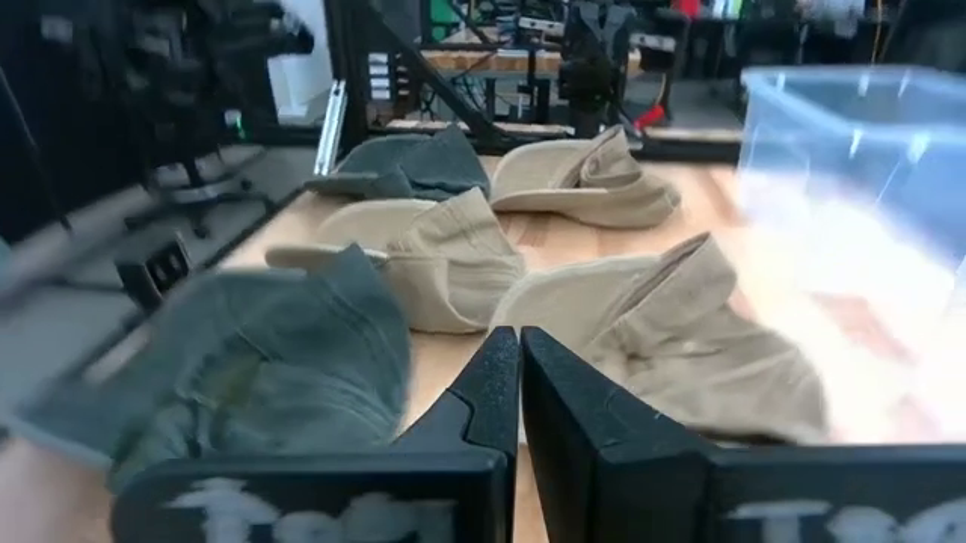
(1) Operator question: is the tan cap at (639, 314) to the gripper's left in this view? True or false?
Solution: False.
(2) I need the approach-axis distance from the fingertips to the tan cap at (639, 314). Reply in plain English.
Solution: The axial distance from the jaws to the tan cap at (639, 314) is 216 mm.
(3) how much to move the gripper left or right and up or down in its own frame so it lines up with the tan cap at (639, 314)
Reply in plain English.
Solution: To line the gripper up with the tan cap at (639, 314) in its own frame, it should move 99 mm right and 95 mm down.
